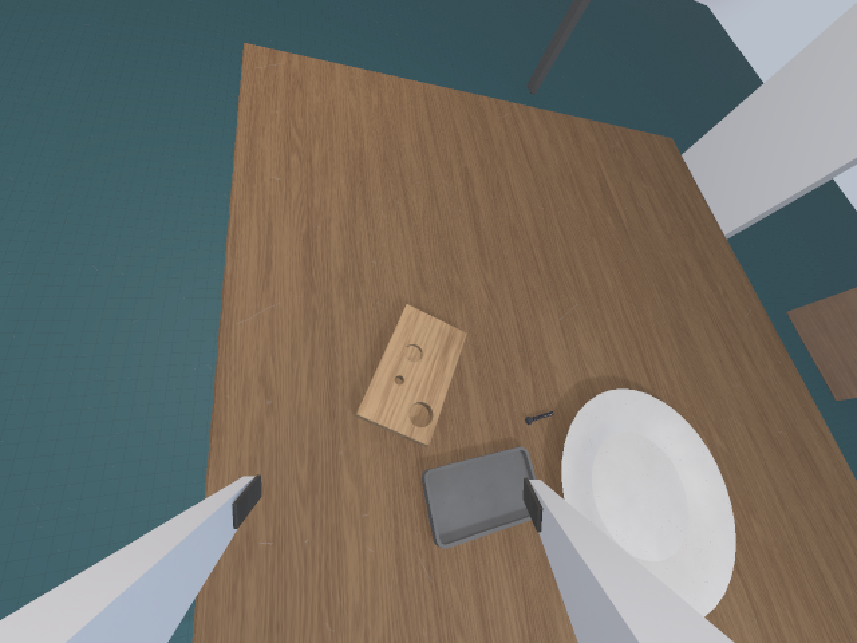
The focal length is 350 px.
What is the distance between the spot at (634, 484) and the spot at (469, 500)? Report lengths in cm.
21
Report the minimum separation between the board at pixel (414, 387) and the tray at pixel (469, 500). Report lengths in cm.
2
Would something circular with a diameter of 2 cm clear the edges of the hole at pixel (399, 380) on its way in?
no
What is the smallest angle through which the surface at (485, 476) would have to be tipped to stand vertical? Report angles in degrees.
90
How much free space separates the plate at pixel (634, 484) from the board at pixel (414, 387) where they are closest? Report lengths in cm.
15
